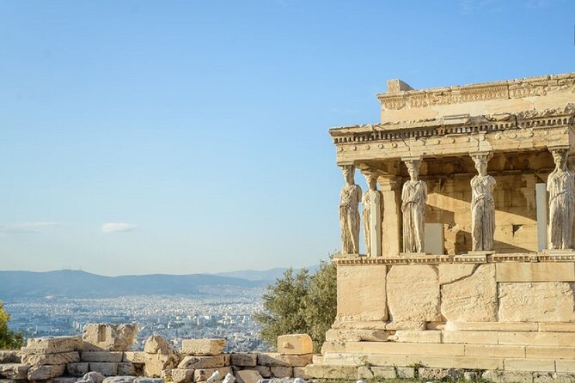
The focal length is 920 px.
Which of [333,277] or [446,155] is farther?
[333,277]

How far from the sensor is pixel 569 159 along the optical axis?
57.7 ft

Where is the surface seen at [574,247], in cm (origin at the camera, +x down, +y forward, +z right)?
(101, 1656, 516)

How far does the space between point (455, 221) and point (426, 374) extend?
4336 mm

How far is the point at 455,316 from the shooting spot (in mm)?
16719

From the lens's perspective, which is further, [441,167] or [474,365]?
[441,167]

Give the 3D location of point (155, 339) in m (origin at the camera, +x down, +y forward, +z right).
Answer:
(3.03, 18.84, -2.71)

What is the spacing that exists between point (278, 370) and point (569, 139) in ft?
23.4

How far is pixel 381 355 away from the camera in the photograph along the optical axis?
54.0 ft

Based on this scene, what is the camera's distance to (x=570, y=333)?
1561 centimetres

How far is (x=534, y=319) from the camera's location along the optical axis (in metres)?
16.1

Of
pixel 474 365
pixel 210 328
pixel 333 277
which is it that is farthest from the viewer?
pixel 210 328

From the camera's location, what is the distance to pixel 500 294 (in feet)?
53.8

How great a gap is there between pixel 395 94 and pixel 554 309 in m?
6.18

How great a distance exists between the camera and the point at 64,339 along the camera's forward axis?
749 inches

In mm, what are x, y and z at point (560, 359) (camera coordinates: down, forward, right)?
(2775, 15203, 4514)

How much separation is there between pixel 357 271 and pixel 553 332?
3830 mm

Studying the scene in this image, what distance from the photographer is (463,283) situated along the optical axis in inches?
656

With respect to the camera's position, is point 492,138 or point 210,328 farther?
point 210,328

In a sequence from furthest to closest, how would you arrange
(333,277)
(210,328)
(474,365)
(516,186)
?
(210,328) → (333,277) → (516,186) → (474,365)

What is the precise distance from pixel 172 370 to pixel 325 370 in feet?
10.7

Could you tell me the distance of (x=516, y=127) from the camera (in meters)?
16.7

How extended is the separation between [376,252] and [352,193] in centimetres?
200
